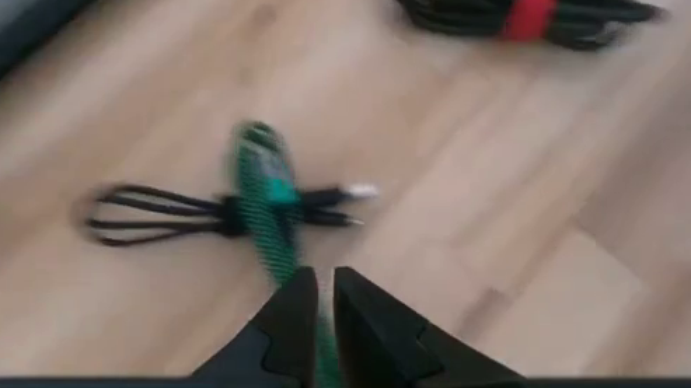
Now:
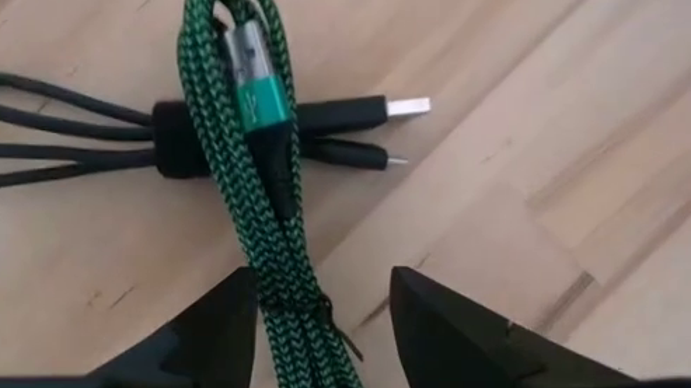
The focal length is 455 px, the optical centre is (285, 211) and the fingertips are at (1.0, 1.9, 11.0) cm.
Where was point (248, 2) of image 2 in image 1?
[268, 140]
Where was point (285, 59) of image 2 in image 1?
[291, 169]
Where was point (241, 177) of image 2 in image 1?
[267, 231]
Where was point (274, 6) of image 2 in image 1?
[283, 141]
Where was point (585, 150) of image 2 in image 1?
[479, 211]
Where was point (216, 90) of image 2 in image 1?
[254, 184]
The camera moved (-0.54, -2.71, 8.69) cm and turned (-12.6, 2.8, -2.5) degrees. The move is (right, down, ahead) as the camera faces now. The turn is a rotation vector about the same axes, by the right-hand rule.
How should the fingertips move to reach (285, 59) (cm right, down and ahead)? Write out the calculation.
In image 1: (291, 169)
Lens distortion: small, but the point shifts too little to triangulate reliably
Depth by eye ≈ 11.1 cm
Right of the camera = (x − centre x) × depth / focal length = (285 − 285) × 11.1 / 455 = 0.0 cm
Down from the camera = (y − centre y) × depth / focal length = (59 − 211) × 11.1 / 455 = -3.7 cm
From the fingertips = (right, down, depth) − fingertips = (0.0, -3.7, 11.1) − (1.0, 1.9, 11.0) = (-1.0, -5.6, 0.1) cm
Between the fingers? no
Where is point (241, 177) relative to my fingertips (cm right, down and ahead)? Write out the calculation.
In image 1: (267, 231)
Lens distortion: small
Without the rotation = (267, 231) rotated by (12.6, -2.8, 2.5) degrees = (245, 129)
Parallax in y = 129 − 177 = -48 px
Pixels from centre = 129 − 211 = -82 px
Depth = (focal length × move down − pixels from centre × move ahead) / parallax = (455 × (-2.71) − (-82) × 8.69) / (-48) = (-1233.05 − (-712.58)) / (-48) = -520.47 / (-48) = 10.8 cm
Right of the camera = (x − centre x) × depth / focal length = (241 − 285) × 10.8 / 455 = -1.0 cm
Down from the camera = (y − centre y) × depth / focal length = (177 − 211) × 10.8 / 455 = -0.8 cm
From the fingertips = (right, down, depth) − fingertips = (-1.0, -0.8, 10.8) − (1.0, 1.9, 11.0) = (-2.0, -2.7, -0.2) cm
Between the fingers? no
